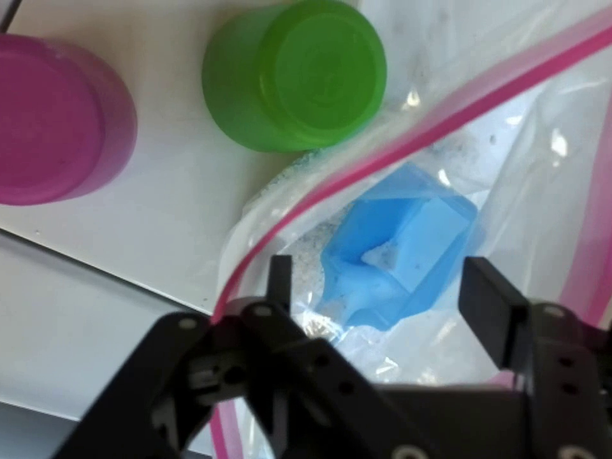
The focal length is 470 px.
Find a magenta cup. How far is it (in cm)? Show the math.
Pixel: (27, 113)
Edge pixels: (12, 205), (37, 38)
Apparent span = sqrt((37 - 12)**2 + (205 - 38)**2) = 169 px
Real span ~ 5.7 cm
Depth = focal length * real span / apparent span = 470 * 5.7 / 169 = 15.9 cm
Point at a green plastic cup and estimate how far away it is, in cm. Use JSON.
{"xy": [294, 65], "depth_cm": 17.7}
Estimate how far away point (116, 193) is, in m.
0.252
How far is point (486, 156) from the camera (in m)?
0.331
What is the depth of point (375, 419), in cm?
7.6
